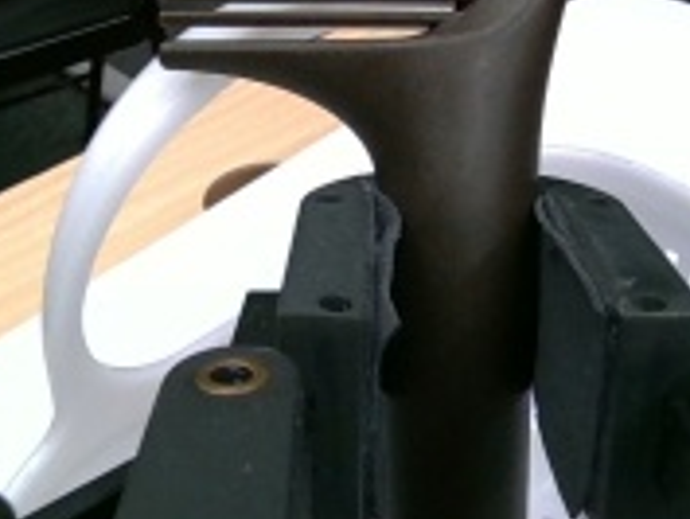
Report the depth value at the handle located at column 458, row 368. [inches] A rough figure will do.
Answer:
4 in
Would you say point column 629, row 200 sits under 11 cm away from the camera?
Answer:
no
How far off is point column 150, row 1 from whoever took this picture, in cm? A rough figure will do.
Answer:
103 cm
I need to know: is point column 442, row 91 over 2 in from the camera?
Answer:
yes
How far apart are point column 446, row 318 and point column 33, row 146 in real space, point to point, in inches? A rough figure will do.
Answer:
59 in
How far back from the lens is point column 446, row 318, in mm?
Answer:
100 mm
